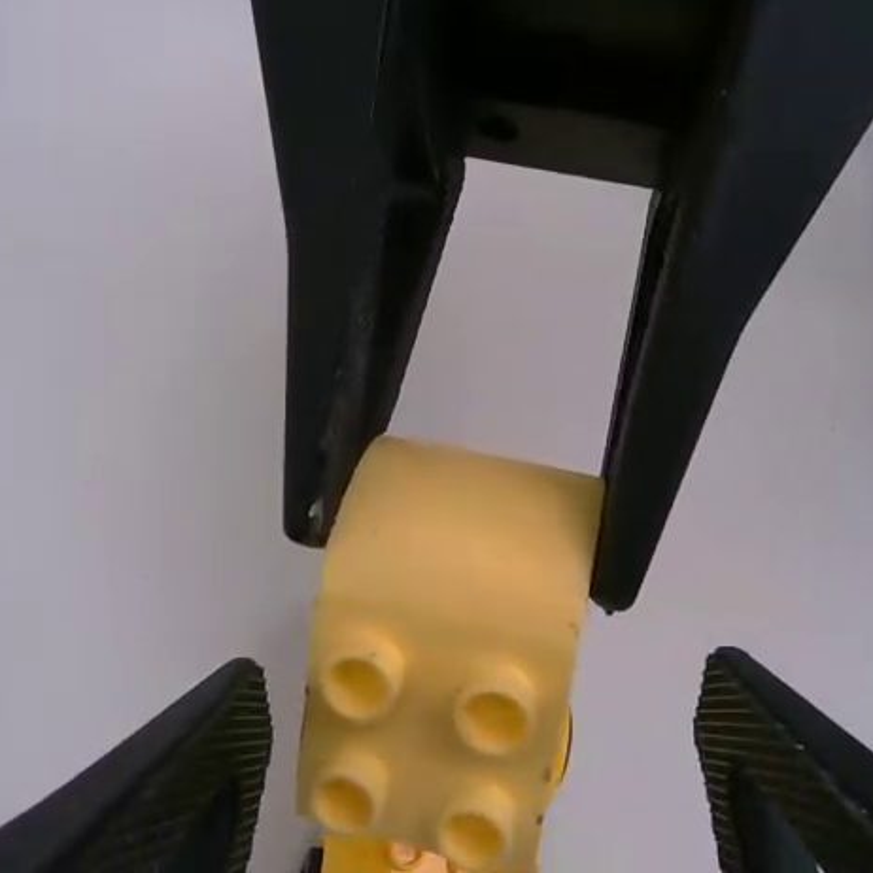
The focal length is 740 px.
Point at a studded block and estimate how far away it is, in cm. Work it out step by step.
Pixel: (448, 620)
Edge pixels: (311, 648), (571, 683)
Size in pixels = sqrt((571 - 311)^2 + (683 - 648)^2) = 262 px
Real size: about 3.0 cm
Distance = focal length * real size / size in pixels = 740 * 3.0 / 262 = 8.5 cm
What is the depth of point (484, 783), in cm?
8.3
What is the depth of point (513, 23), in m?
0.10
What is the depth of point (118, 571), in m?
0.21
